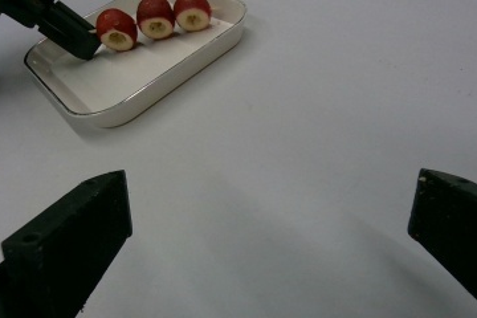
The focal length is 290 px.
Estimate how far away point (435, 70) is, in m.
0.16
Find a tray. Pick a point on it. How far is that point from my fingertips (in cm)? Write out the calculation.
Where the fingertips would meet: at (264, 175), depth ≈ 11.2 cm
Tray: at (101, 89), depth ≈ 21.4 cm
Forward = object depth - fingertip depth = 21.4 - 11.2 = 10.2 cm
Right of the fingertips ≈ -11.4 cm
Down from the fingertips ≈ -5.8 cm
Straight-line distance = sqrt(forward^2 + right^2 + down^2) = sqrt(10.2^2 + (-11.4)^2 + (-5.8)^2) = 16.4 cm
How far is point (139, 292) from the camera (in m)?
0.12
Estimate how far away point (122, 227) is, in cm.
8.7
